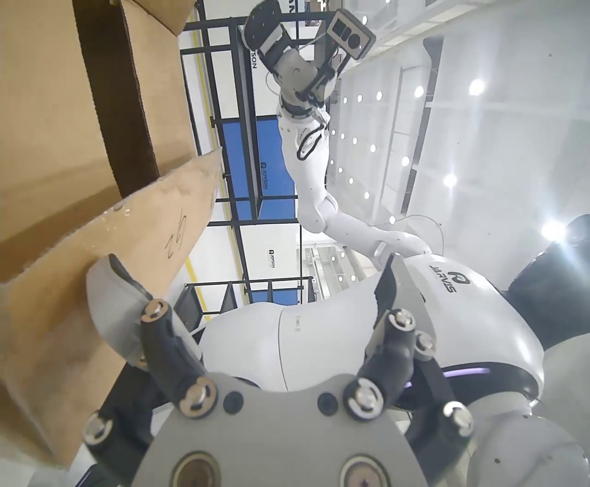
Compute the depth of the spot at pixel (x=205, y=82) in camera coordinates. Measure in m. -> 2.60
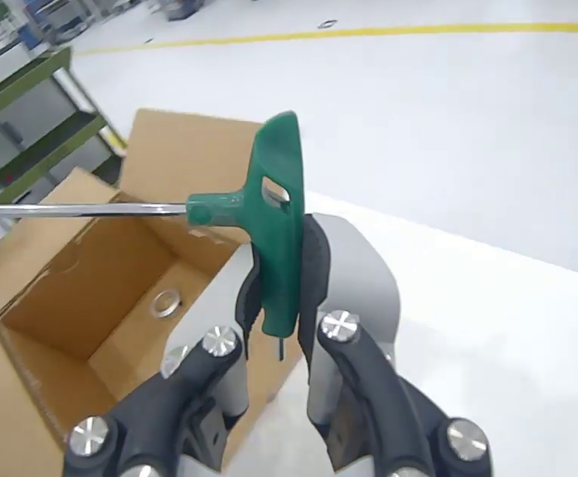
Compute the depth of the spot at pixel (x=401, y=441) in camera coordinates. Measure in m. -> 0.07
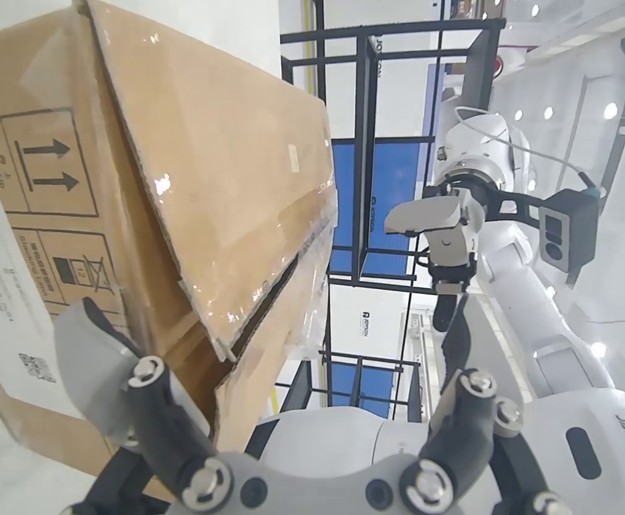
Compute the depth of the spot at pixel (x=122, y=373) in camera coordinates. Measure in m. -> 0.07
